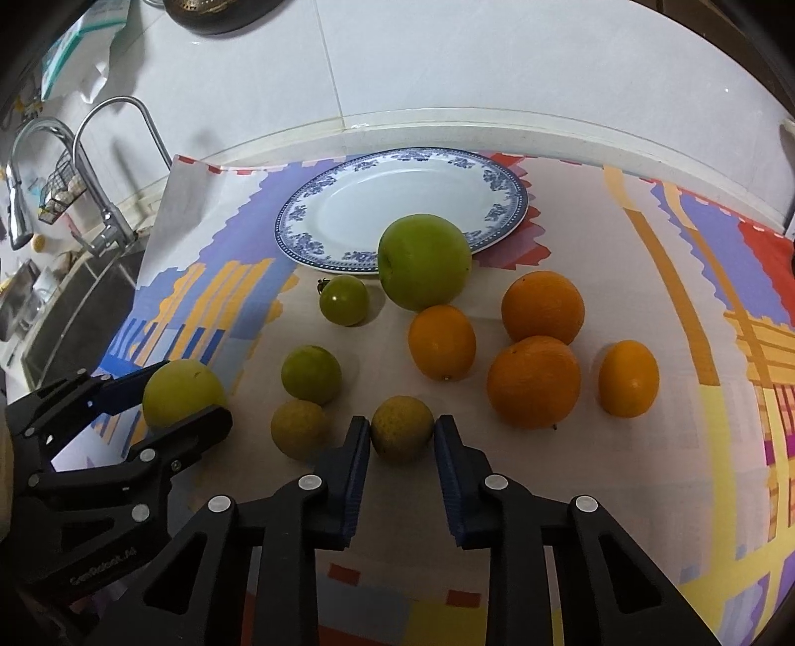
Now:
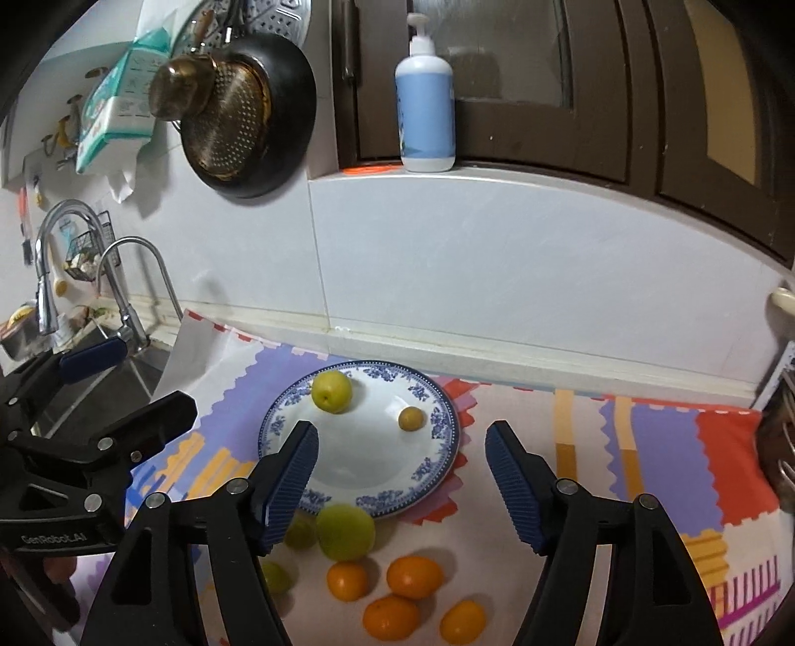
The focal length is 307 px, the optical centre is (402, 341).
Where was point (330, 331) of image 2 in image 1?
[345, 130]
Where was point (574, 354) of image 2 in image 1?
[613, 132]
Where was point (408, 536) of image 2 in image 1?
[503, 281]
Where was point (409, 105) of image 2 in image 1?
out of view
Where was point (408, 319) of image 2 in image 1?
[435, 99]
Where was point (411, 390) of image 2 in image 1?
[452, 163]
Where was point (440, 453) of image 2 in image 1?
[509, 199]
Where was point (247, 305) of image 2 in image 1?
[244, 141]
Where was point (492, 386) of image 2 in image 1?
[538, 159]
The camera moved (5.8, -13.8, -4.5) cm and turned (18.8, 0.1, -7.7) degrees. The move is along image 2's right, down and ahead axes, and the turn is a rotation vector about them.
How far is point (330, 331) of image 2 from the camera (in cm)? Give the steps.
Match in image 1: (345, 130)
Lens distortion: too large to triangulate
Depth by eye: about 41.9 cm
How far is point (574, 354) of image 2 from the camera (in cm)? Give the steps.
Match in image 1: (613, 132)
Lens distortion: too large to triangulate
Depth by eye: about 33.2 cm
